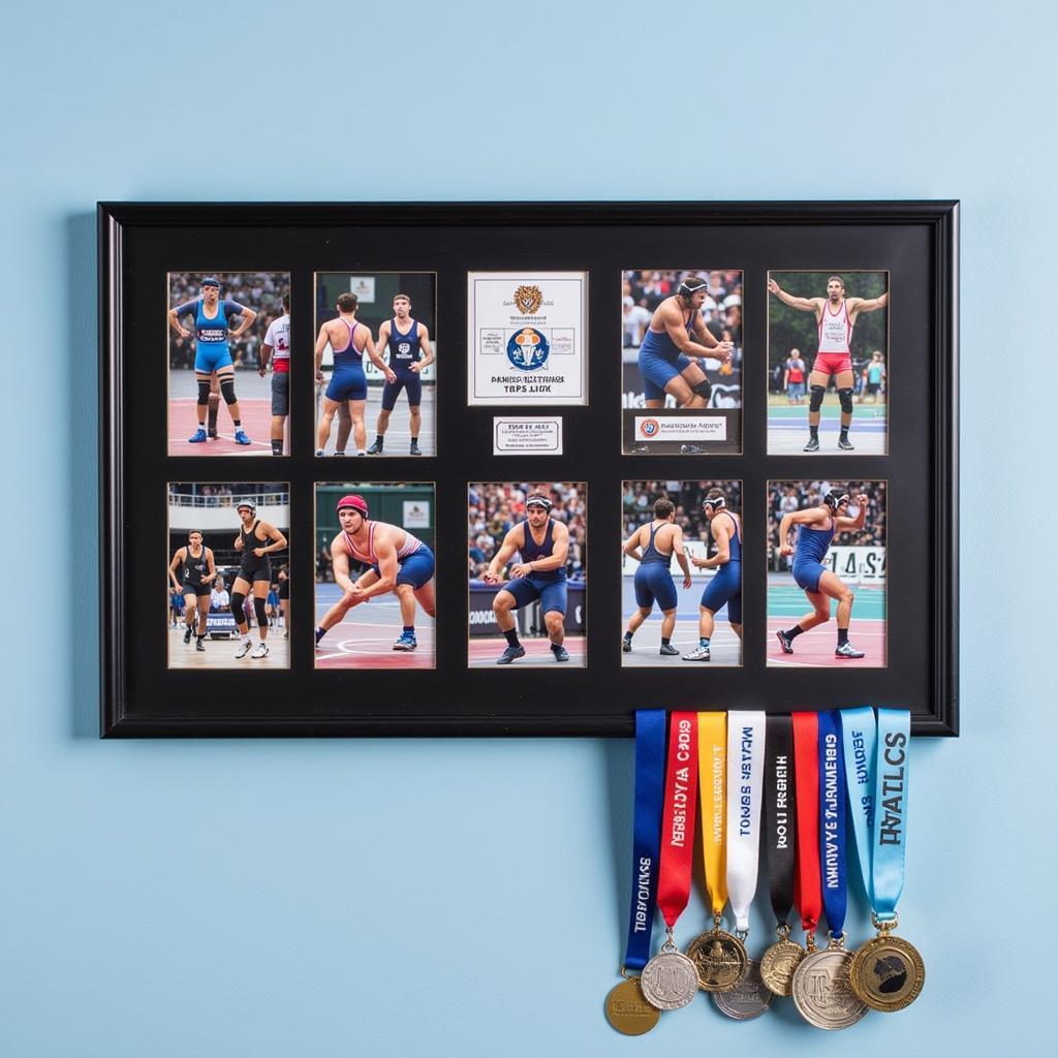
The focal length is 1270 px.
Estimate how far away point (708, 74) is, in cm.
111.8
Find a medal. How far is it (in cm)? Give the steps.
Location: (645, 874)
Edge pixels: (628, 1032), (654, 709)
Apparent span = √((654 - 628)² + (1032 - 709)²) = 324 px
Physical span ≈ 28.3 cm
Distance from the camera = focal length · physical span / apparent span = 1270 · 28.3 / 324 = 110.9 cm
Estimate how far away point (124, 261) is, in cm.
110.3
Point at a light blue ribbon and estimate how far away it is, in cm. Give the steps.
Location: (891, 810)
Edge pixels: (884, 921), (895, 709)
Apparent span = √((895 - 884)² + (921 - 709)²) = 212 px
Physical span ≈ 18.4 cm
Distance from the camera = focal length · physical span / apparent span = 1270 · 18.4 / 212 = 110.2 cm
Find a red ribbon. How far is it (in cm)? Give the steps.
Location: (806, 819)
Edge pixels: (804, 713), (808, 931)
Apparent span = √((808 - 804)² + (931 - 713)²) = 218 px
Physical span ≈ 19.0 cm
Distance from the camera = focal length · physical span / apparent span = 1270 · 19.0 / 218 = 110.7 cm
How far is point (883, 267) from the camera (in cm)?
110.6
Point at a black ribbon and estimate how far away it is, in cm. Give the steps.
Location: (779, 813)
Edge pixels: (779, 716), (781, 924)
Apparent span = √((781 - 779)² + (924 - 716)²) = 208 px
Physical span ≈ 18.1 cm
Distance from the camera = focal length · physical span / apparent span = 1270 · 18.1 / 208 = 110.5 cm
